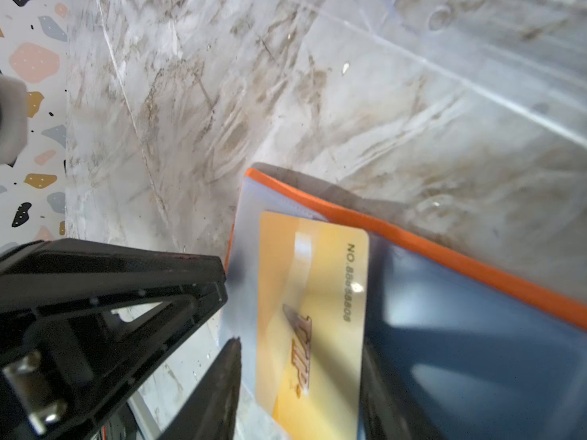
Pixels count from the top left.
how much the gripper must go left-right, up-down and front-back for touching the gold credit card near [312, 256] (millimeters)? No need to be exact.
5 mm to the right, 26 mm up, 17 mm forward

